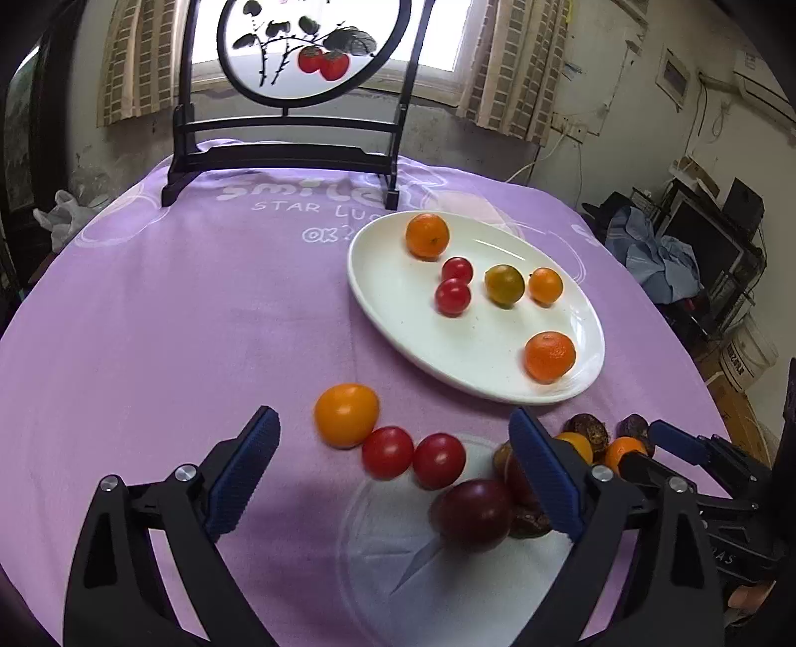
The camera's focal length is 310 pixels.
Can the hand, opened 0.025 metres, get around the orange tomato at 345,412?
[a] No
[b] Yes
a
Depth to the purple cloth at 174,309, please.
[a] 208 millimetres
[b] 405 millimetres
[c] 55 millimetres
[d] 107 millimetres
a
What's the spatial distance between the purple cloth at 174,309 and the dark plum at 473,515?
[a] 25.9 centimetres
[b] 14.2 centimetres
a
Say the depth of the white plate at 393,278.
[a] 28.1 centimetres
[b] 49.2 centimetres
a
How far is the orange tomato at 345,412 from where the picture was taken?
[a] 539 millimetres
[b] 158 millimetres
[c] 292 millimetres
b
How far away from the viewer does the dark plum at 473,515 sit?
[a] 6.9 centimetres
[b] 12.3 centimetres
b
